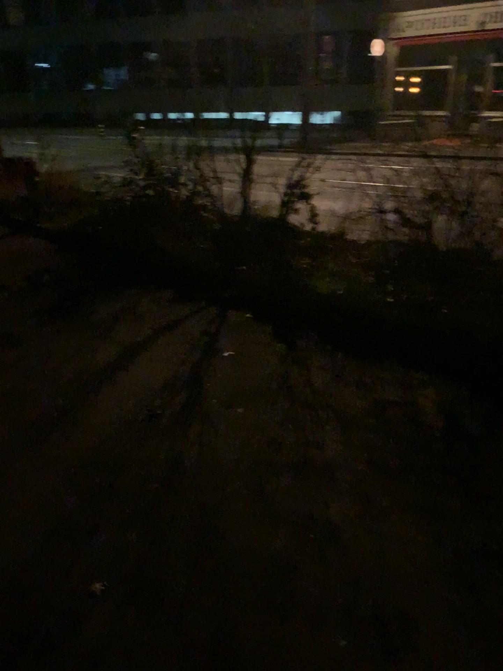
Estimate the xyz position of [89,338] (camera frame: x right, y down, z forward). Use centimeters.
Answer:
(-112, 7, 385)

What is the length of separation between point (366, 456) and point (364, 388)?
652mm

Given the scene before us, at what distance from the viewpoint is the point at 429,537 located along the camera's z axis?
195cm

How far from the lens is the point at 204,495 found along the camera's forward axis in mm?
2201

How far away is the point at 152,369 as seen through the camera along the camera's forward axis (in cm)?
333

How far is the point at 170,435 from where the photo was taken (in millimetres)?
2631

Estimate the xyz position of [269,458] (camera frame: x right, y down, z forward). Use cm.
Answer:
(9, 57, 243)

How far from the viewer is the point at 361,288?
12.6 ft

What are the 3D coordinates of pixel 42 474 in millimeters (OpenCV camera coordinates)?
(-890, 624, 2367)

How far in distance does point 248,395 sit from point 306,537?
1.10 metres

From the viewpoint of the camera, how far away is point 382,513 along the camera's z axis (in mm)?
2072

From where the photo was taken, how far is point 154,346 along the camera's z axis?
12.0 feet

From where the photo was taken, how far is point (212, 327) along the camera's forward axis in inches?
156

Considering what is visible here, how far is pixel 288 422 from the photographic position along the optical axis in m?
2.71
